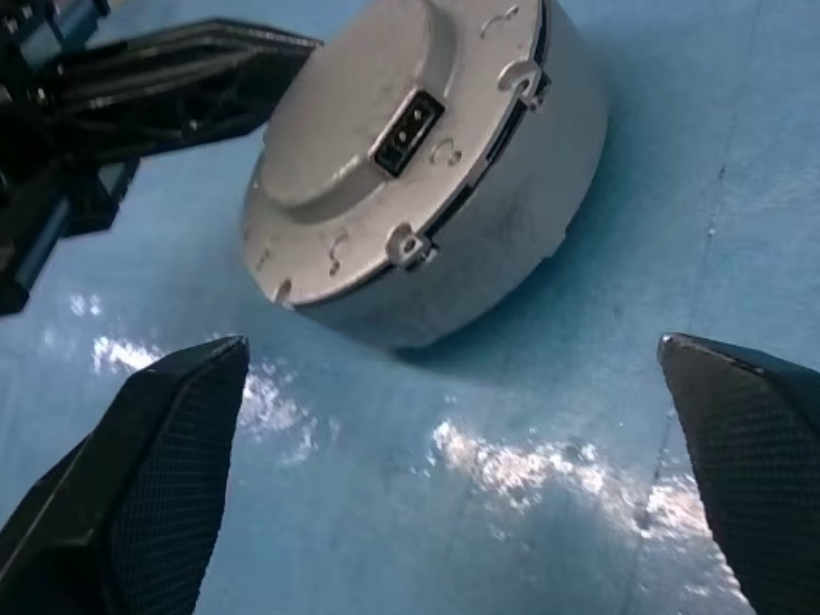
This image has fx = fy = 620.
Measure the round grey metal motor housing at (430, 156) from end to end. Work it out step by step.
Real size ≈ 9.0 cm
Edges: (267, 296), (575, 32)
Size in the image = √((575 - 267)² + (296 - 32)²) = 406 px
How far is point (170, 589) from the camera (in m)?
0.07
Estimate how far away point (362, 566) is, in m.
0.15
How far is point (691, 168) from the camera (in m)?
0.14
